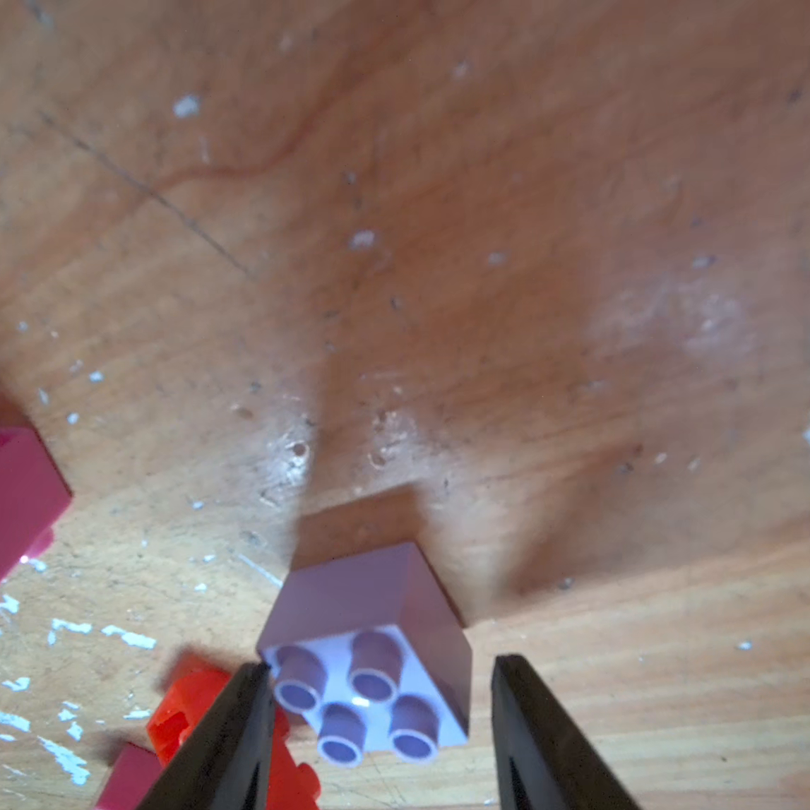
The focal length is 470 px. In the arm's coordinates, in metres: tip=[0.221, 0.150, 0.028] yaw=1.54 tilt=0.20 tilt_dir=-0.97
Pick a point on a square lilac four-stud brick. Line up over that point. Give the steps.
Square lilac four-stud brick: at (364, 625)
Where the gripper would land: (385, 683)
Error right in the image ≈ -0.004 m
Error up in the image ≈ 0.020 m
Image right, in the arm's axes = (cos(yaw), sin(yaw)) = (cos(1.54), sin(1.54)) = (0.031, 1.000)
Image up, in the arm's axes = (-sin(yaw), cos(yaw)) = (-1.000, 0.031)
Move = error right × image right + error up × image up = -0.004 × (0.031, 1.000) + 0.020 × (-1.000, 0.031) = (-0.020, -0.003) m
New position = tip + move = (0.221, 0.150) + (-0.020, -0.003) = (0.201, 0.147) m
Length of the move = √((-0.020)² + (-0.003)²) = 0.02022 m
Lined up already (within 0.02 m)? 0.02022 ≥ 0.02, so no
